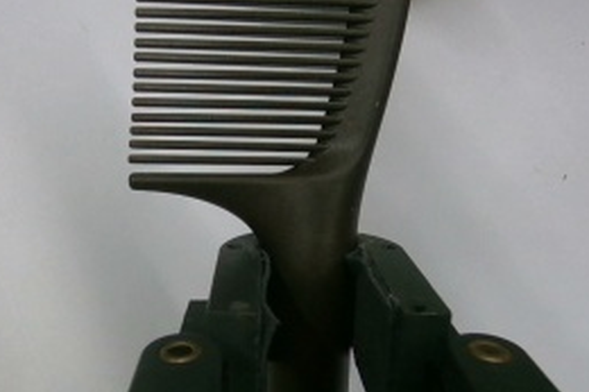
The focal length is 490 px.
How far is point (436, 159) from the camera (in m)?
0.211
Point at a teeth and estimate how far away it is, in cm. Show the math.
Pixel: (248, 44)
Opposite edges: (138, 65), (357, 74)
Size in the image = sqrt((357 - 138)^2 + (74 - 65)^2) = 219 px
Physical size: about 4.0 cm
Depth = focal length * physical size / size in the image = 490 * 4.0 / 219 = 8.9 cm
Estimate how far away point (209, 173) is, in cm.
9.3
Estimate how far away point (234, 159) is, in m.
0.093
